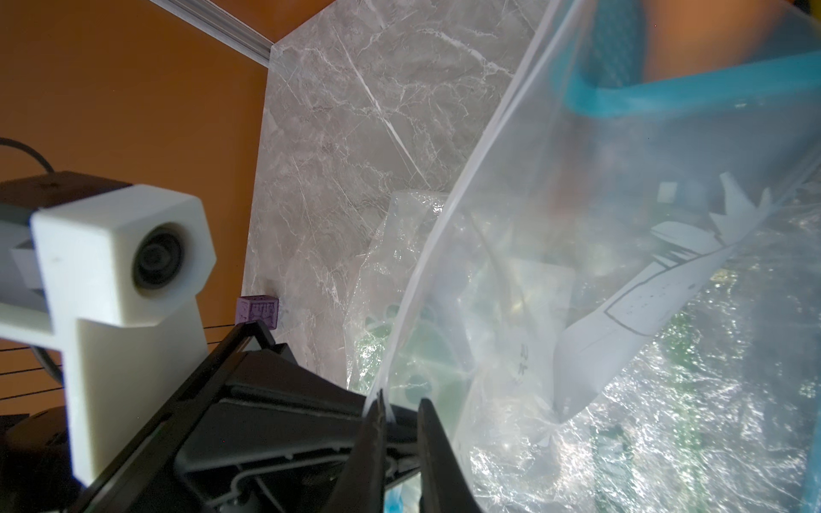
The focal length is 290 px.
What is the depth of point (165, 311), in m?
0.089
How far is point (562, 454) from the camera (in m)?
0.242
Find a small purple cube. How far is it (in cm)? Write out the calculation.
Pixel: (255, 307)
Endpoints: (236, 308), (277, 313)
Apparent size = √((277 − 236)² + (313 − 308)²) = 41 px
Physical size ≈ 7.3 cm
Depth = focal length × physical size / apparent size = 290 × 7.3 / 41 = 51.6 cm
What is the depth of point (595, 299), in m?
0.234
